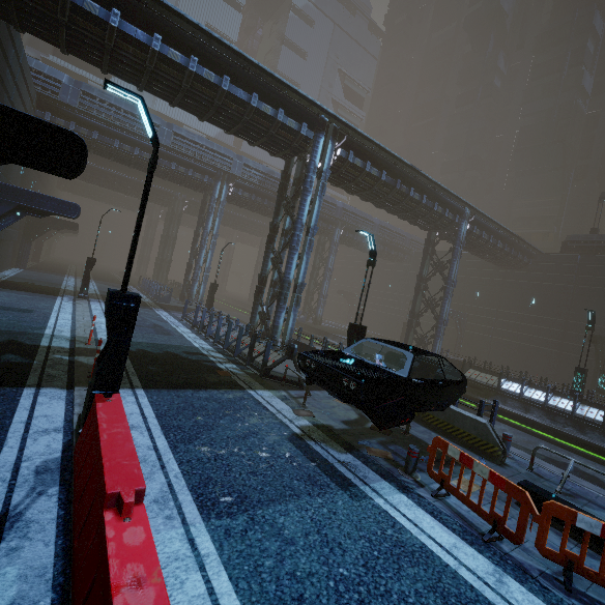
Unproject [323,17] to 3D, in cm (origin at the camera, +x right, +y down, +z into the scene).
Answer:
(405, -5271, 5930)

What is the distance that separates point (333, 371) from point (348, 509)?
7.96 feet

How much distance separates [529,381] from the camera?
60.8 ft

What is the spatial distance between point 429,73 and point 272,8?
1295 inches

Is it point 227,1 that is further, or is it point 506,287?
point 227,1

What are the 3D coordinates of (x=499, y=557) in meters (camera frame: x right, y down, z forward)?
(2.89, 3.71, 4.85)

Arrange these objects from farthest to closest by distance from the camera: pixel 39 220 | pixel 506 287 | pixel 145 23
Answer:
pixel 506 287, pixel 39 220, pixel 145 23

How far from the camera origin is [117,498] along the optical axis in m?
3.25

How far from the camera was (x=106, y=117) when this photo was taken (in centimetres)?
2344

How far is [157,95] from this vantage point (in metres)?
14.4

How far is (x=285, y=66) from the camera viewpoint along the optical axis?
186 ft

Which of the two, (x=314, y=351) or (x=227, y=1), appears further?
(x=227, y=1)

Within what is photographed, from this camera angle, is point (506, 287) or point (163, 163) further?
point (506, 287)

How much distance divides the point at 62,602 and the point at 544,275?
123 feet

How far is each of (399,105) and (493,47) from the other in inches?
844

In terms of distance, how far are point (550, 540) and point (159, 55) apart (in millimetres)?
17778

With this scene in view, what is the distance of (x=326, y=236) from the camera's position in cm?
3759

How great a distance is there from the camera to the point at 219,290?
2521 inches

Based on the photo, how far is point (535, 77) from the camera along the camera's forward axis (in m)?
45.3

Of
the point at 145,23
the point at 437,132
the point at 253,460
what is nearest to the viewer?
the point at 253,460

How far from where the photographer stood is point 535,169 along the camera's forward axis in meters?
44.0

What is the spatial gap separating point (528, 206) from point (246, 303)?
142ft

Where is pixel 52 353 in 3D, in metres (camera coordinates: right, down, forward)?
(-6.91, 1.40, 9.52)
